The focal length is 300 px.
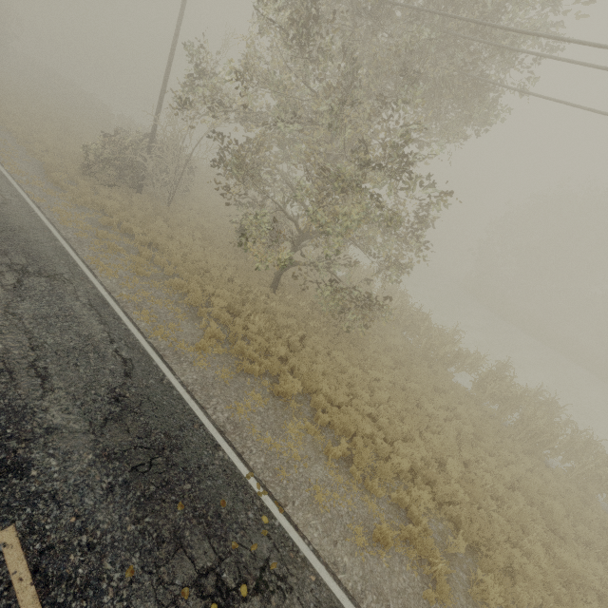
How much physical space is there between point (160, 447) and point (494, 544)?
29.5 feet

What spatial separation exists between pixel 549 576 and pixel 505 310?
33920 mm

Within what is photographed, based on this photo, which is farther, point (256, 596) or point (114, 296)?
point (114, 296)

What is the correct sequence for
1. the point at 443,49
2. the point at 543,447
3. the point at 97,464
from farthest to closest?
the point at 543,447 > the point at 443,49 > the point at 97,464

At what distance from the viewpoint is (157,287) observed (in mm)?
11477

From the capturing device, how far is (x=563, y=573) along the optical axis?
8.17 meters

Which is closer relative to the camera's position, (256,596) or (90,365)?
(256,596)

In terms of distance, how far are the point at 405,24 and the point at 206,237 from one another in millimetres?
12541

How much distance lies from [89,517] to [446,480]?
8.97 meters

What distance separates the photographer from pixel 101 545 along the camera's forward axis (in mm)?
4770

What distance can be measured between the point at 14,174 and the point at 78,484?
650 inches

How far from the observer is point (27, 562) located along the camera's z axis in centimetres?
430

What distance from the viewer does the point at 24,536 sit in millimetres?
4508

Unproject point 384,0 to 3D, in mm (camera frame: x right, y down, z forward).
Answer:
(2154, -8144, 8156)

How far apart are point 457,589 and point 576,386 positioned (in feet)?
87.0

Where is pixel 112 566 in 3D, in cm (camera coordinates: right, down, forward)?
(-291, 400, 463)

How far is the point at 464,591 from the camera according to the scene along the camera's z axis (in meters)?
6.78

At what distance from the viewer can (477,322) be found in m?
28.9

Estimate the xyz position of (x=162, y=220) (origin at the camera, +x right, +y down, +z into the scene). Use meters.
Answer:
(-8.25, -4.86, 17.78)

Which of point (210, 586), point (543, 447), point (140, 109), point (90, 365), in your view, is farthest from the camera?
point (140, 109)

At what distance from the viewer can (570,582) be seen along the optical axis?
8133 millimetres
